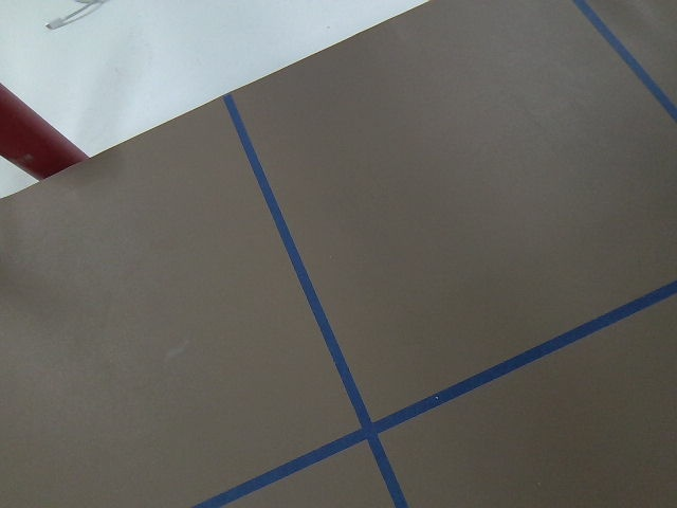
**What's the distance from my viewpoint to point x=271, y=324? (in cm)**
47.7 centimetres or so.

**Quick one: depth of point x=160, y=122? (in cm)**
About 68.0 centimetres.

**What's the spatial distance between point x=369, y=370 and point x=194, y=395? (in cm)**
~16.9 centimetres

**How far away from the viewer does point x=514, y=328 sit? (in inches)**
17.5 inches, roughly.

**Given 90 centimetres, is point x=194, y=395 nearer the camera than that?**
Yep.

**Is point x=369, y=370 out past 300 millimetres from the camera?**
Yep.

